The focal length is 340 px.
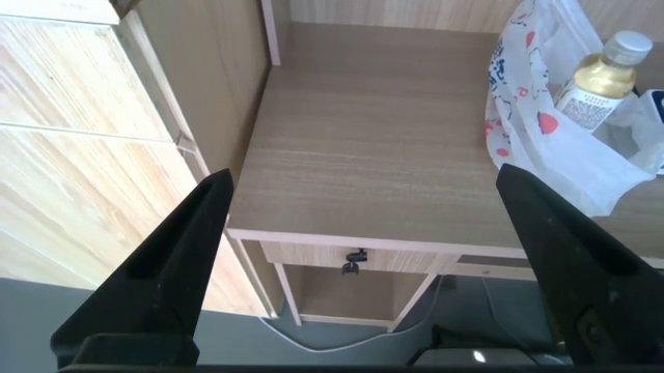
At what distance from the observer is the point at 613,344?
0.250ft

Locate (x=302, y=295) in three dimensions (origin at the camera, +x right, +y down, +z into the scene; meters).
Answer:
(-0.076, 0.280, 0.950)

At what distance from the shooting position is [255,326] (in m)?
1.02

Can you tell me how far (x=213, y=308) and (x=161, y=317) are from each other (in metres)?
0.99

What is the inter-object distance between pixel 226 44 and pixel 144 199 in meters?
0.23

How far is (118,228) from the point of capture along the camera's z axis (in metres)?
0.56

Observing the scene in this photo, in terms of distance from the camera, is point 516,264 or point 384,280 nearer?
point 516,264

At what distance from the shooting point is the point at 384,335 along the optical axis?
3.312ft

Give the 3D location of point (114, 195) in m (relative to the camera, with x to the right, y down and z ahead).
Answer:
(-0.290, 0.001, 0.462)

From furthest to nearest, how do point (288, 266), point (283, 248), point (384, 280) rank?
point (384, 280) → point (288, 266) → point (283, 248)

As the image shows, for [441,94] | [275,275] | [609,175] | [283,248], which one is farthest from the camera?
[275,275]

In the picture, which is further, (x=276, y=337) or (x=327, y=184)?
(x=276, y=337)

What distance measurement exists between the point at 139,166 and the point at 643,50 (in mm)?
564

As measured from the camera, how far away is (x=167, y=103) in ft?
1.07

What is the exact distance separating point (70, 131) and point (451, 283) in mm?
1063

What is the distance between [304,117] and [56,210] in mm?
411

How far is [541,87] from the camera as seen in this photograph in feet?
1.34

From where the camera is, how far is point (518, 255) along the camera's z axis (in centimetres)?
42.8

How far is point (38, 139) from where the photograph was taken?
1.229ft

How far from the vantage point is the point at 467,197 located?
0.45 metres

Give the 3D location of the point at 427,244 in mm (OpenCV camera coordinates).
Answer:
(118, 60, 416)

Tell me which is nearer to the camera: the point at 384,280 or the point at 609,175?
the point at 609,175

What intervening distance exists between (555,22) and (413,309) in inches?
32.26
